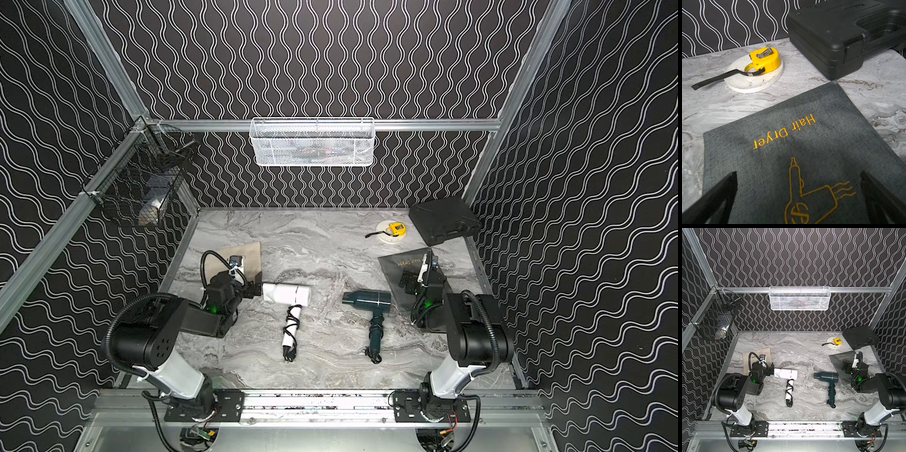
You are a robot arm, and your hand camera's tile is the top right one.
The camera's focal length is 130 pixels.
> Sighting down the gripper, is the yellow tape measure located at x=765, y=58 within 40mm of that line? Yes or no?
No
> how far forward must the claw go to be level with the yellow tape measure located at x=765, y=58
Approximately 196mm
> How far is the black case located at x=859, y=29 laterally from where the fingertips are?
Right: 94mm
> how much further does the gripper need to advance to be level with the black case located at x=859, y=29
Approximately 173mm
